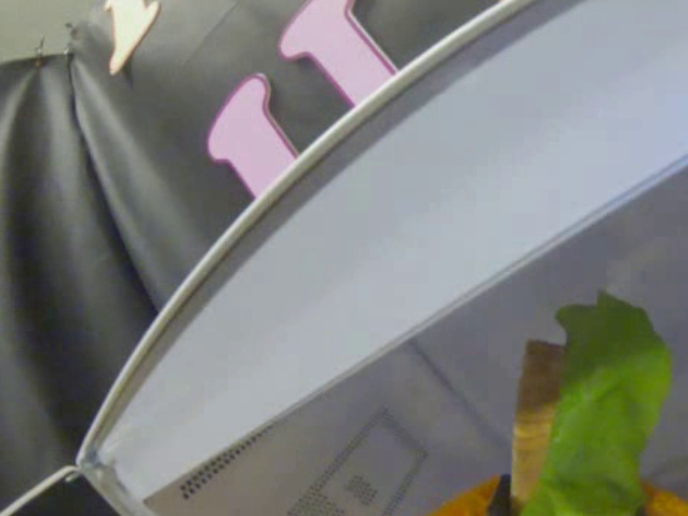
Q: How far is the surface at (x=197, y=194) from where the picture was taken? Tell me briefly.
A: Maybe 66.0 centimeters.
Q: What distance separates the surface at (x=632, y=501) from the camera? Answer in a sentence.
A: It's 8.5 centimeters away.
Q: Camera-to-surface at (x=397, y=39) range? Tell me briefly.
A: 44.5 centimeters or so.
Q: What's the distance to the surface at (x=465, y=14) from the camera position? Answer in a sentence.
A: It's 40.1 centimeters away.
Q: distance camera the surface at (x=284, y=39)
Tell me briefly.
A: Roughly 52.5 centimeters from the viewpoint.
Q: Tell me the distance from the viewpoint to the surface at (x=247, y=25). Answer in a sentence.
A: The camera is 55.8 centimeters from the surface at (x=247, y=25).
Q: Calculate the distance from the surface at (x=287, y=113) to the surface at (x=632, y=501). Answer in a sentence.
A: I'd say 54.4 centimeters.
